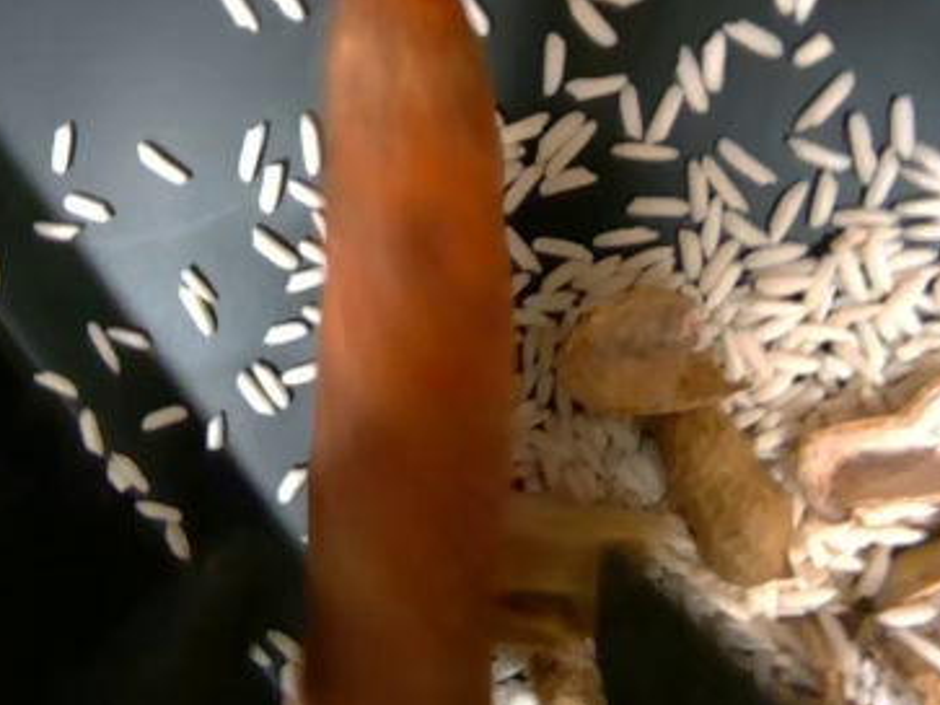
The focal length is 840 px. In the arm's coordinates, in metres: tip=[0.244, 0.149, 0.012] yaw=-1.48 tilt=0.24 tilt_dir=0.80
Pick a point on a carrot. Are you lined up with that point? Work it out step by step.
Carrot: pixel (407, 493)
Spot straight below the gripper: (423, 576)
Offset right in the picture: about 0.001 m
Offset up in the picture: about 0.018 m
Picture right, in the arm's axes = (cos(yaw), sin(yaw)) = (cos(-1.48), sin(-1.48)) = (0.091, -0.996)
Picture up, in the arm's axes = (-sin(yaw), cos(yaw)) = (0.996, 0.091)
Move = offset right * picture right + offset up * picture up = 0.001 * (0.091, -0.996) + 0.018 * (0.996, 0.091) = (0.018, 0.001) m
New position = tip + move = (0.244, 0.149) + (0.018, 0.001) = (0.262, 0.150) m
Length of the move = sqrt(0.018^2 + 0.001^2) = 0.018 m
Lined up (within 0.02 m)? 0.018 < 0.02, so yes
